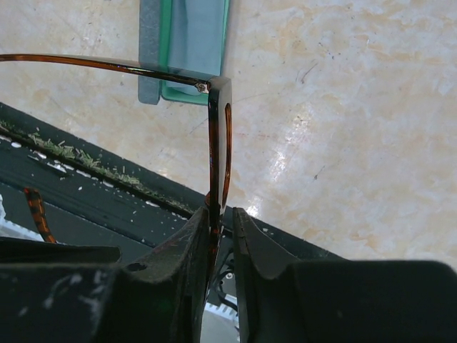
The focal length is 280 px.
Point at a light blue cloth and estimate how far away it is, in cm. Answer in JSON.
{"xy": [196, 50], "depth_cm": 30.8}
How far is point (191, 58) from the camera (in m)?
0.311
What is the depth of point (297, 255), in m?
0.396
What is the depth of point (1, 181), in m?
0.370
